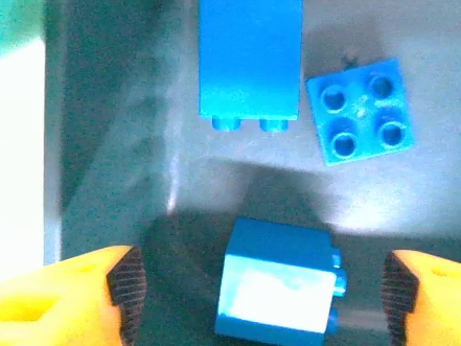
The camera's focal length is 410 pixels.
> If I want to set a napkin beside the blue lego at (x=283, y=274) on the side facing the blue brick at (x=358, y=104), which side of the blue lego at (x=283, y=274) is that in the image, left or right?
right
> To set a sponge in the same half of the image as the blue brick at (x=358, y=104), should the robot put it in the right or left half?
right
